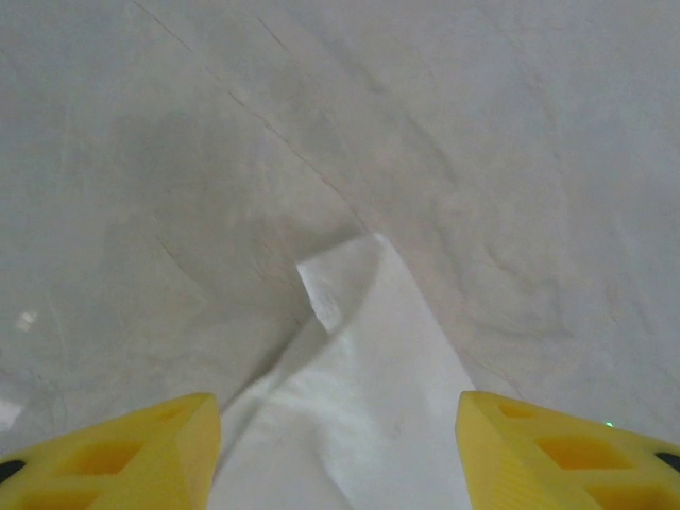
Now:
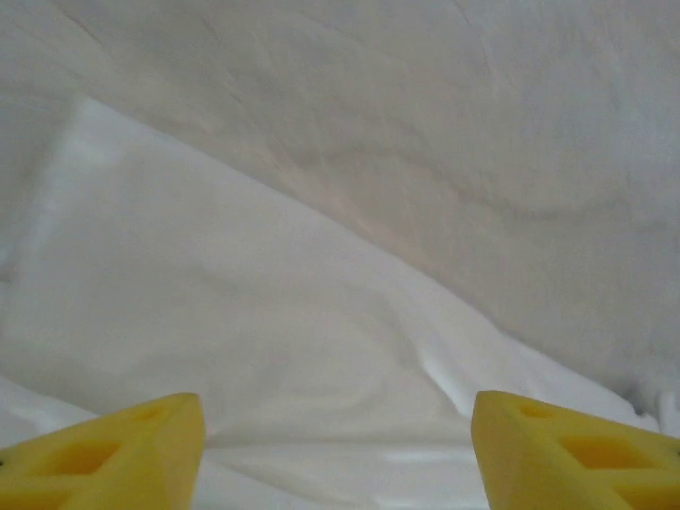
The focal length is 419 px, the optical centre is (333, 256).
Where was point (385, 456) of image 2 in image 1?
out of view
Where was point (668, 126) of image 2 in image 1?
out of view
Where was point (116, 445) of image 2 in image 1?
on the gripper
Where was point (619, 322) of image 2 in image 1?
out of view
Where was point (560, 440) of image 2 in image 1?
on the gripper
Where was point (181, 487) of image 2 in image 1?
on the gripper
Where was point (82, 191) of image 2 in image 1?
out of view
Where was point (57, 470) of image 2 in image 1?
on the gripper
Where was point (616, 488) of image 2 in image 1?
on the gripper
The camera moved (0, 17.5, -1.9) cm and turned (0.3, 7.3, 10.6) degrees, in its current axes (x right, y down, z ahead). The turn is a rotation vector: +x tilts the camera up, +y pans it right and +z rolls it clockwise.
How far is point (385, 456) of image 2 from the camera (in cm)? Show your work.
In image 1: out of view, so can't triangulate
Depth by eye ≈ 23.2 cm
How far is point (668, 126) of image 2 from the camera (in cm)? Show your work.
In image 1: out of view, so can't triangulate
Depth by eye ≈ 32.6 cm
